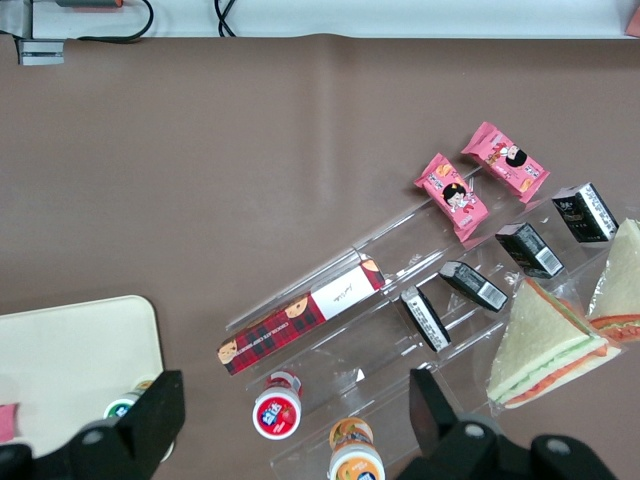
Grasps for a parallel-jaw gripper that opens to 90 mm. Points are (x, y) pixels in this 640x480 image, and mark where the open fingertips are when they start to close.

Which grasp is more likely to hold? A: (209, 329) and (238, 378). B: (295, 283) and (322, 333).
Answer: B

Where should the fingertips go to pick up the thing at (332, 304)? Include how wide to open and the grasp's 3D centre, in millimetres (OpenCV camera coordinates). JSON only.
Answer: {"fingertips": [[289, 291], [314, 333]], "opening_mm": 66, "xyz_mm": [-31, 98, 526]}

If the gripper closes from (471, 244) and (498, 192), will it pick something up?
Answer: No

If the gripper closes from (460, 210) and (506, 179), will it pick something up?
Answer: No

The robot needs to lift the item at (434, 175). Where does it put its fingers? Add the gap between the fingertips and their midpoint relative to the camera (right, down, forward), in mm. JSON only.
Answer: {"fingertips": [[433, 223], [460, 171]], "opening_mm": 90, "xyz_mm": [183, -64, 577]}

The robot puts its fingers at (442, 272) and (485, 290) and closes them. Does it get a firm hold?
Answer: No

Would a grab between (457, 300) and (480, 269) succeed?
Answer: Yes

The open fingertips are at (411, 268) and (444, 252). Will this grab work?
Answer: No

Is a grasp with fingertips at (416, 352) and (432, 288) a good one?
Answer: Yes

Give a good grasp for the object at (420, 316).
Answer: [[403, 326], [438, 306]]

